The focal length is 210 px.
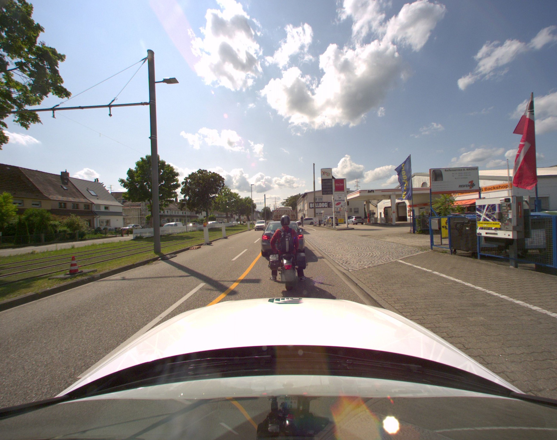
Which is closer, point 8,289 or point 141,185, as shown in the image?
point 8,289

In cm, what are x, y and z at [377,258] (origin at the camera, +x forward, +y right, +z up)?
(733, 333, -137)

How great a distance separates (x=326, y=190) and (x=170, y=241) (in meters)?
17.7

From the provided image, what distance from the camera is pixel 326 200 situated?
49618 mm

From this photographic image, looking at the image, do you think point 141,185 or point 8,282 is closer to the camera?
point 8,282

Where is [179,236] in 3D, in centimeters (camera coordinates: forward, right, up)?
(2464, -1211, -207)

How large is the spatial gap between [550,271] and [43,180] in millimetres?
51244

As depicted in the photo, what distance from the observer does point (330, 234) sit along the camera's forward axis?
17.7m

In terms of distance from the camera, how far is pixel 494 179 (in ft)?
72.7

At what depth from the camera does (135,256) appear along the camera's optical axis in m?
9.96

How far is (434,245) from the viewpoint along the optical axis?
9437mm

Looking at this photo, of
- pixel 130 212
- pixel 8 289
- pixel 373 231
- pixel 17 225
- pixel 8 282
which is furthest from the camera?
pixel 130 212

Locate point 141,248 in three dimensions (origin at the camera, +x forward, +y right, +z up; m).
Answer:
(13.63, -9.23, -1.90)

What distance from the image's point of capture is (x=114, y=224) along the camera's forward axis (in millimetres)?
40827

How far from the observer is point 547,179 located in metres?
20.3

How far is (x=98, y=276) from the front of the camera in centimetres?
628

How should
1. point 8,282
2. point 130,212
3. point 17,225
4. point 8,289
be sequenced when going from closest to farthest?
point 8,289, point 8,282, point 17,225, point 130,212

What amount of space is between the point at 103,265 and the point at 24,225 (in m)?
20.0

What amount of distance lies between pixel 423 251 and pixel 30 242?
101 ft

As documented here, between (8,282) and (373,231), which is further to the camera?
(373,231)

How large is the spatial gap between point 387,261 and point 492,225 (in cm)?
275

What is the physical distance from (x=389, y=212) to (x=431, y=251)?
24.1 meters

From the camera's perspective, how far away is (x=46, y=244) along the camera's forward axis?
20468 millimetres
